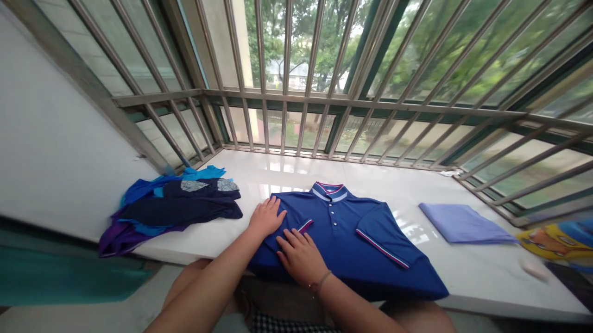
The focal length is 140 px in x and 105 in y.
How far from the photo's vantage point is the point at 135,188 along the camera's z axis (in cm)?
48.9

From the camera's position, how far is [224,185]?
0.635 meters

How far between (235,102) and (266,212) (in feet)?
2.569

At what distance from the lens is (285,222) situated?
0.514 metres

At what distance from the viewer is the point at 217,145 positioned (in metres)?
0.950

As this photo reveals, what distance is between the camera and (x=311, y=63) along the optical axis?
0.538m

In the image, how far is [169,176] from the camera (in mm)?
595

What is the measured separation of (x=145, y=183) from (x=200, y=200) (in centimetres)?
21.0

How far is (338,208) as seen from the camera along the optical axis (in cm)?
58.2

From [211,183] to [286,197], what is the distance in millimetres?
330

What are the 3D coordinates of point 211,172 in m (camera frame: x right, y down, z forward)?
(-0.398, 0.072, 0.706)

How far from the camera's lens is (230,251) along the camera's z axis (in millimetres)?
360

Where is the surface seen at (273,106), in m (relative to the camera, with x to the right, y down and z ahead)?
(-0.096, -0.381, 0.747)

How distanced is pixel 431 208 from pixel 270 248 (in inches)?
25.50

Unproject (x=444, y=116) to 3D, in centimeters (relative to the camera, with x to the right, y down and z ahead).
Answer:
(69.6, -27.4, 65.4)

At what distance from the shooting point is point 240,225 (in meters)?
0.493

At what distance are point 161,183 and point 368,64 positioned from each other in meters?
0.962

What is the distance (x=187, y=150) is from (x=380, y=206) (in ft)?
3.176
